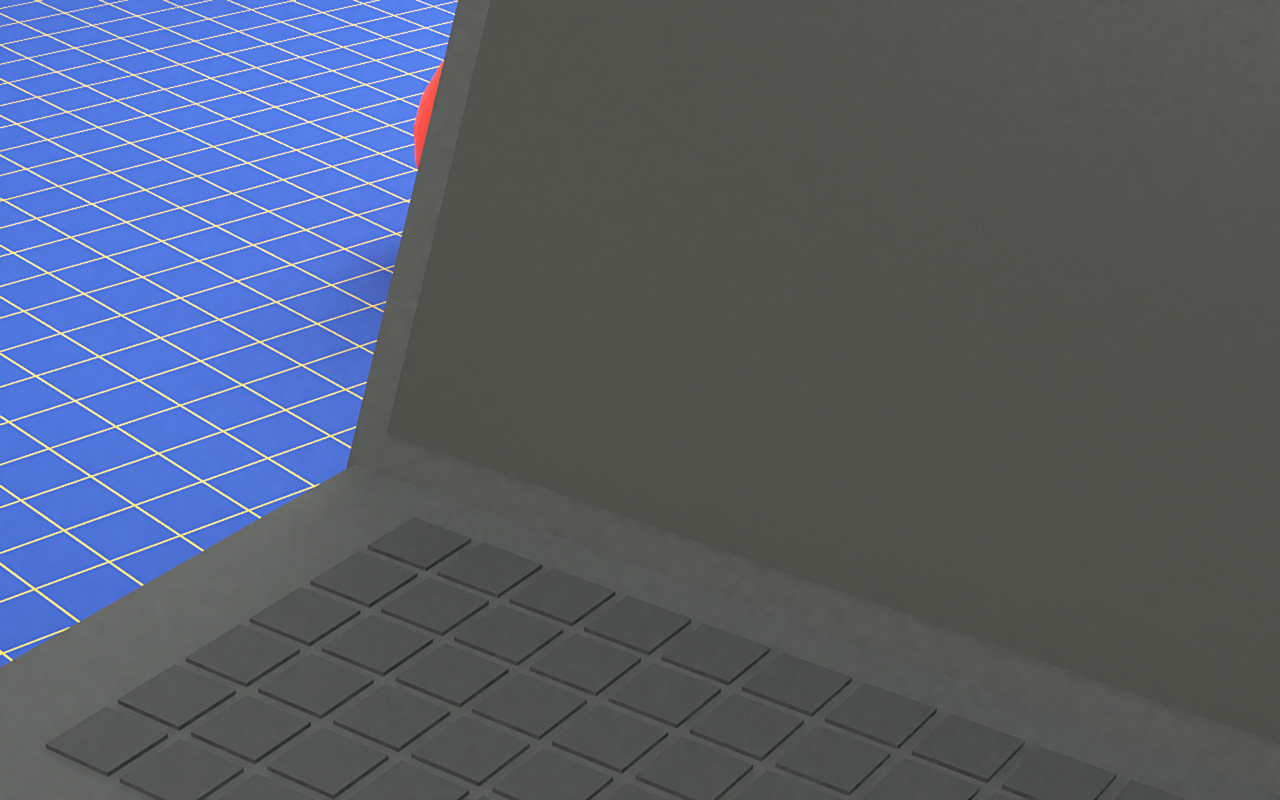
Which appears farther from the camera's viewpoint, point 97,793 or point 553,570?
point 553,570

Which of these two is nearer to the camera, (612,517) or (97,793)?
(97,793)

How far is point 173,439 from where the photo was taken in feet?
2.006

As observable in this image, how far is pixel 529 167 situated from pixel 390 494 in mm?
80

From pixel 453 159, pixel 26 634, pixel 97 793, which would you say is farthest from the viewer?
pixel 453 159

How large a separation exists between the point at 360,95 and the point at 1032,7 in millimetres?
390

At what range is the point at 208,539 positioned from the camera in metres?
0.567

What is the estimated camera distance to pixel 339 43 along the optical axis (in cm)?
89.5

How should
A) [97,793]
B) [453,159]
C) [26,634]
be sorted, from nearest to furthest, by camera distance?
[97,793], [26,634], [453,159]

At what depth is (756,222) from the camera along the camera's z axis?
1.726ft

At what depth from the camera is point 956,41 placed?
1.655 feet

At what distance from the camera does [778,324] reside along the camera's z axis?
52.3 centimetres

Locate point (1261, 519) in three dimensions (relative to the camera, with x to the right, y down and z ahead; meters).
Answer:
(0.117, 0.023, 0.471)

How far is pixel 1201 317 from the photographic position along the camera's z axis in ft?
1.567

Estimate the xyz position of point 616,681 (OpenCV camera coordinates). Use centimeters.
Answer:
(-0.5, 5.6, 49.7)

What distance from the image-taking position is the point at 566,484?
54.8cm

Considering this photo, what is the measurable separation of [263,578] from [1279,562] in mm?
208

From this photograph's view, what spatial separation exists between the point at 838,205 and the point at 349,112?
34.6 cm

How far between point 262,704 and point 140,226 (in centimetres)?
28.4

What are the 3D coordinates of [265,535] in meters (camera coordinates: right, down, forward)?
(-0.082, 0.030, 0.545)

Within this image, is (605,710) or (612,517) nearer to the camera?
(605,710)

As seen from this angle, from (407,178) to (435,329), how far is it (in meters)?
0.218

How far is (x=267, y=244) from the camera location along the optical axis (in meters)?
0.725
